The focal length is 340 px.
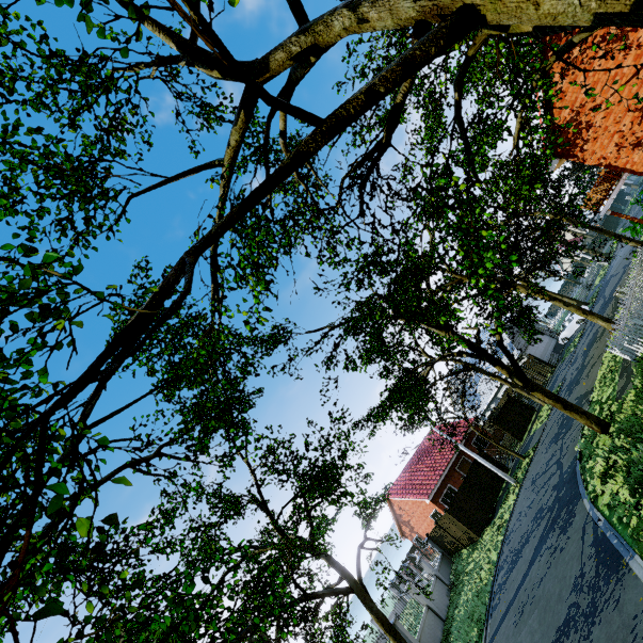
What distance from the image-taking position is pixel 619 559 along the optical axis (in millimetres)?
8491

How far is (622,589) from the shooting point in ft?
25.5

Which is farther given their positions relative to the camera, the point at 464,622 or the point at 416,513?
the point at 416,513

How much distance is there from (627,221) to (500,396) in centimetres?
3356

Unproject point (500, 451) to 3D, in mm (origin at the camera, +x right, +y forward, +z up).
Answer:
(14359, 27677, -10404)

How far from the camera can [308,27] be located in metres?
5.10

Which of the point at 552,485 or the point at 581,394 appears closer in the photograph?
the point at 552,485

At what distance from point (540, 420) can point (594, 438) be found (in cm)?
1417

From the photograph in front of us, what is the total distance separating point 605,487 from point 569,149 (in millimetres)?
14672

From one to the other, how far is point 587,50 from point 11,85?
19.9 meters

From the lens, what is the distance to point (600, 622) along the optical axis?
7821mm

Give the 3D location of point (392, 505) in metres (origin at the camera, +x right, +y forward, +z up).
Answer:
(7.21, 35.03, -18.64)

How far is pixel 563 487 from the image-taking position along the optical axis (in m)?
14.5

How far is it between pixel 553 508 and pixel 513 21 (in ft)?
55.6

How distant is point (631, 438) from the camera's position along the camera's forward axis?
10.8m

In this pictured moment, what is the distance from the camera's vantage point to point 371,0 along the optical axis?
4540mm

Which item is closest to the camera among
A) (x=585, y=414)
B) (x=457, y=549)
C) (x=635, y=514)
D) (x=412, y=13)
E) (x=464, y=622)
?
(x=412, y=13)

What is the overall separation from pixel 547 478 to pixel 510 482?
815 cm

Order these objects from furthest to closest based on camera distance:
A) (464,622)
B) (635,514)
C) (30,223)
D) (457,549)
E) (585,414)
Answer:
1. (457,549)
2. (464,622)
3. (585,414)
4. (635,514)
5. (30,223)

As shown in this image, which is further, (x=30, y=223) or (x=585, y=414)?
(x=585, y=414)

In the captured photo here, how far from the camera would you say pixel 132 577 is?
9.78 m

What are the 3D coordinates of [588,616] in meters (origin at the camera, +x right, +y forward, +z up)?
(6.38, 8.34, -7.06)

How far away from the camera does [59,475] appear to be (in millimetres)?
3247
